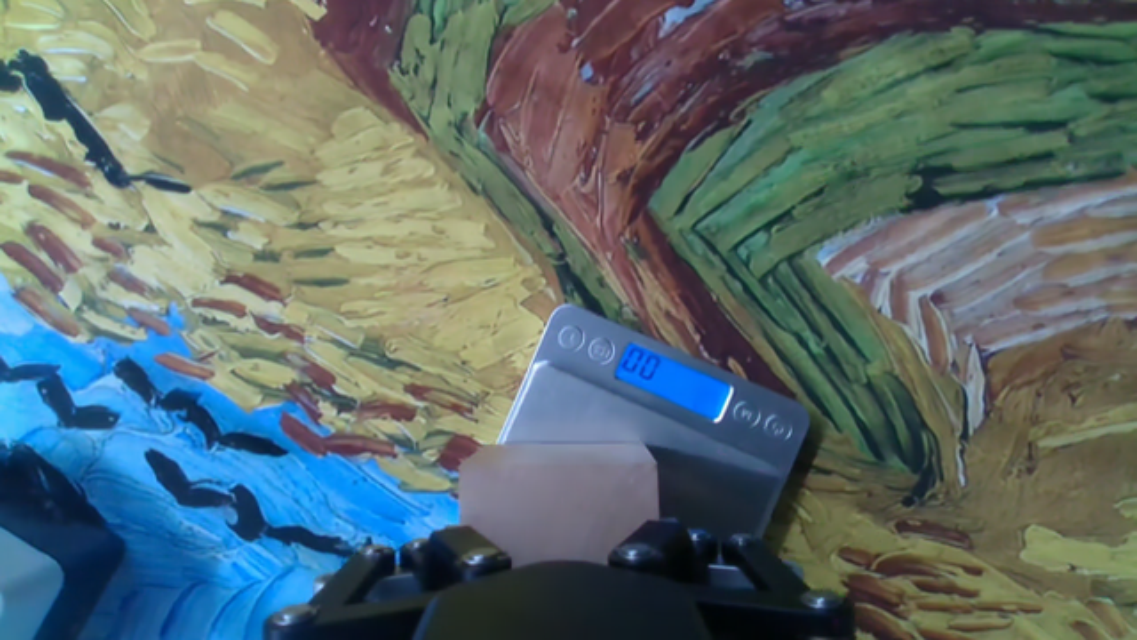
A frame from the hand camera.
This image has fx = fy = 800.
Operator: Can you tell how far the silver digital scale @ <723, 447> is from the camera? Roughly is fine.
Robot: Roughly 30 cm
